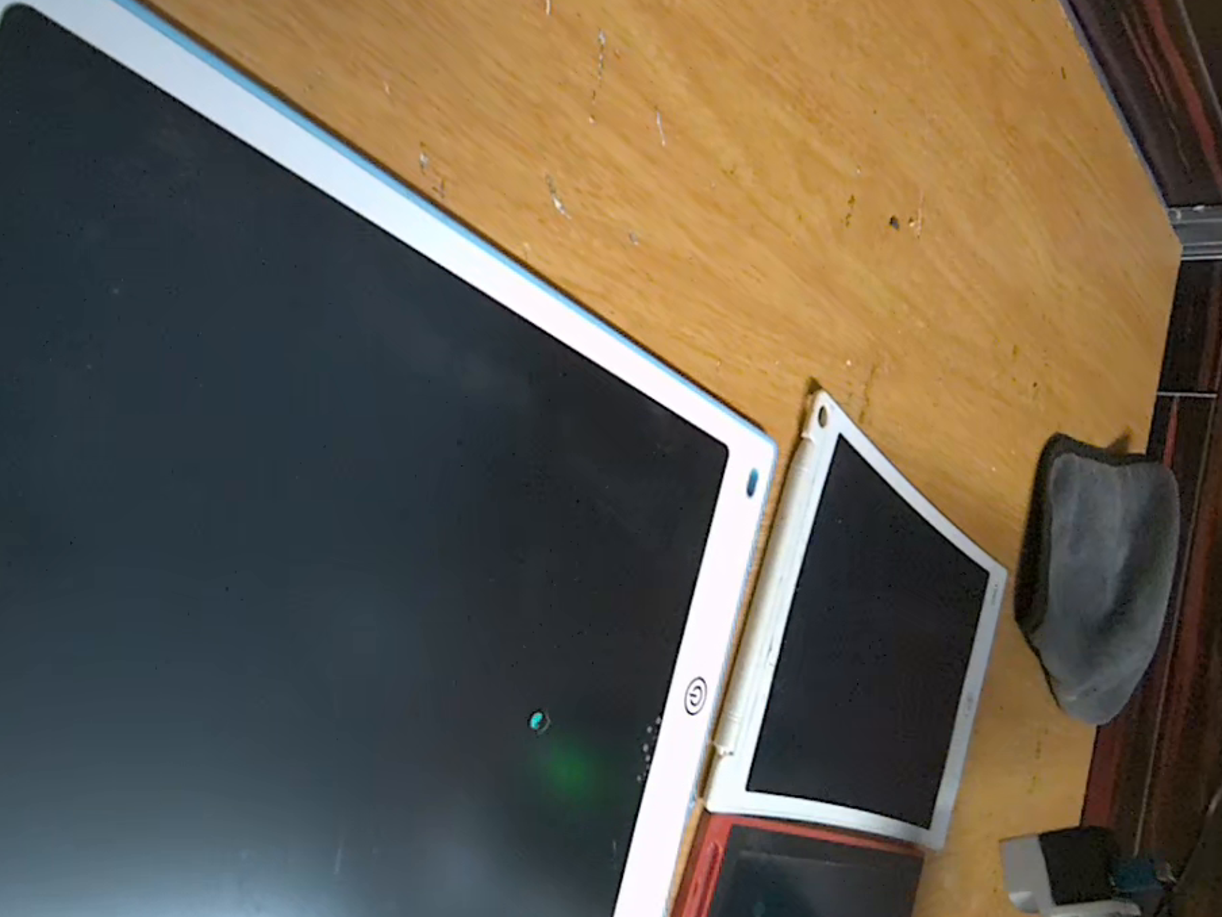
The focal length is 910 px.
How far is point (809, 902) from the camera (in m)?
0.42
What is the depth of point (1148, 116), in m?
0.66
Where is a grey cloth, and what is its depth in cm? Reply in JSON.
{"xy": [1096, 582], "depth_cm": 61.5}
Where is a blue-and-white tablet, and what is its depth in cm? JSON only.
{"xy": [237, 522], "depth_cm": 20.0}
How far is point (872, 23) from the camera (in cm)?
37.9
